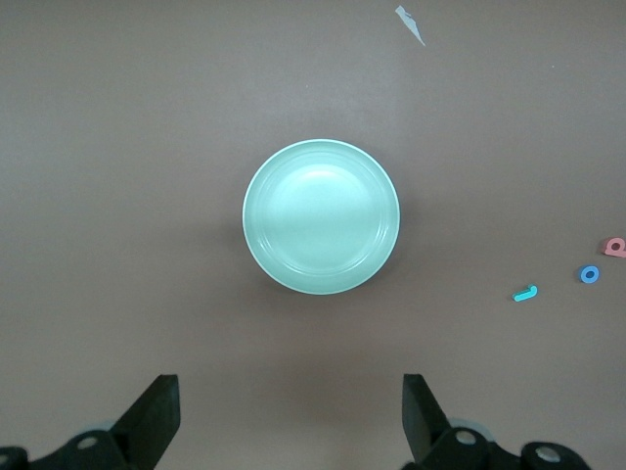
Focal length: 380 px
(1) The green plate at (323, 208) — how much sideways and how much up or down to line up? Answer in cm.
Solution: Right by 1.9 cm / up by 7.3 cm.
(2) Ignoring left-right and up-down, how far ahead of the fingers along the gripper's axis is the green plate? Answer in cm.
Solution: 33.7 cm.
